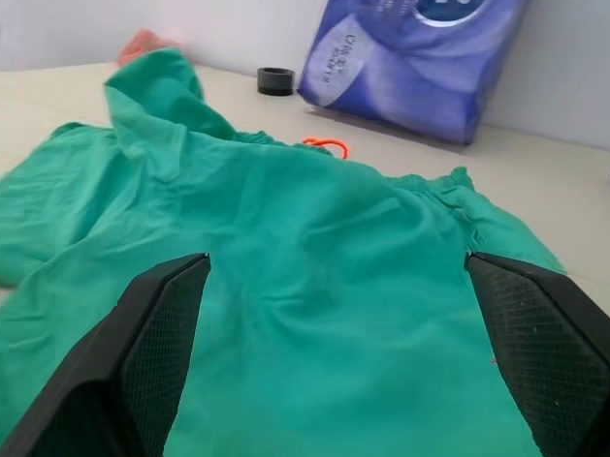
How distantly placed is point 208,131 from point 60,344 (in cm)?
24.2

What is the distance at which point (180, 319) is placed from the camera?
0.081 m

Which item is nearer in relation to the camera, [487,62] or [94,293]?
[94,293]

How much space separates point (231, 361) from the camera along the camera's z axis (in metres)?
0.171

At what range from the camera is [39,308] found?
180mm

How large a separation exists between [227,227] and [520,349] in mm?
189

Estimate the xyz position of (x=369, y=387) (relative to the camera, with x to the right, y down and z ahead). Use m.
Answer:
(0.028, 0.069, 0.165)

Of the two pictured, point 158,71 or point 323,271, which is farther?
point 158,71

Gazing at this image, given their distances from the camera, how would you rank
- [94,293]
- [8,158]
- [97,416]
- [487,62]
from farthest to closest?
[487,62], [8,158], [94,293], [97,416]

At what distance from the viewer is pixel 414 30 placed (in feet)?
1.598

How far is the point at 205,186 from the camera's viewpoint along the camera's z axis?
0.826 feet

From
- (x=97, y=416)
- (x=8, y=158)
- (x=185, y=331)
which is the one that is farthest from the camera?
(x=8, y=158)

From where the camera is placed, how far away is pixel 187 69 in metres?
0.365

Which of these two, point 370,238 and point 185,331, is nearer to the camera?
point 185,331

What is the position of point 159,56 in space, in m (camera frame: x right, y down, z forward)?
(-0.138, -0.164, 0.358)

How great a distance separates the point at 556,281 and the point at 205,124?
33.9 centimetres

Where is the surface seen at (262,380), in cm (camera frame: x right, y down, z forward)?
(-1.9, 6.7, 16.7)

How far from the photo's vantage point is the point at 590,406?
0.199ft

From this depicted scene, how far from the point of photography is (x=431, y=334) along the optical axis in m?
0.195

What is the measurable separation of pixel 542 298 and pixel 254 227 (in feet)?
0.616

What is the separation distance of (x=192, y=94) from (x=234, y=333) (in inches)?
10.23

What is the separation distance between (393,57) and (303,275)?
0.393 m

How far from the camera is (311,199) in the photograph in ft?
0.827
